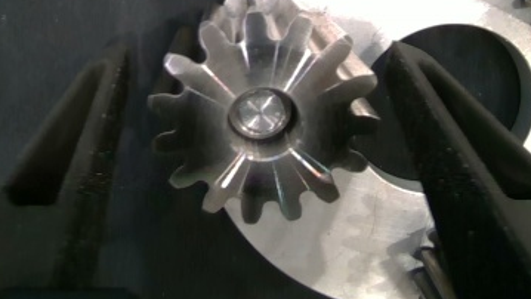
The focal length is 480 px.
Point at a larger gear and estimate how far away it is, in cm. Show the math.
Position in the image: (268, 110)
Opposite edges: (202, 181), (339, 30)
Apparent size = √((339 - 202)² + (181 - 30)²) = 204 px
True size ≈ 4.5 cm
Distance = focal length × true size / apparent size = 480 × 4.5 / 204 = 10.6 cm
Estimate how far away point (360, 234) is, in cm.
14.6
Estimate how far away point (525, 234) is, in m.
0.072
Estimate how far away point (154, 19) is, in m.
0.138
